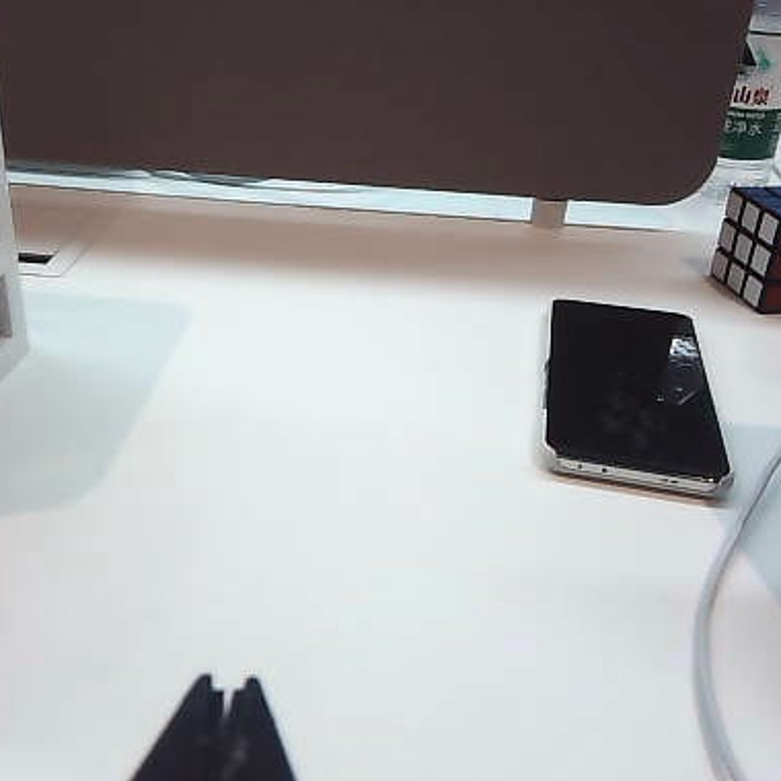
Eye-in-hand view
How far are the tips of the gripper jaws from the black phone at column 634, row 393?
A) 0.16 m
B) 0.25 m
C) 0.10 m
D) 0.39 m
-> D) 0.39 m
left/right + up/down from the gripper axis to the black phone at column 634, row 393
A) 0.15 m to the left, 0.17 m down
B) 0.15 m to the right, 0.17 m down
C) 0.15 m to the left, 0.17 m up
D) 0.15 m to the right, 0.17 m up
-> B) 0.15 m to the right, 0.17 m down
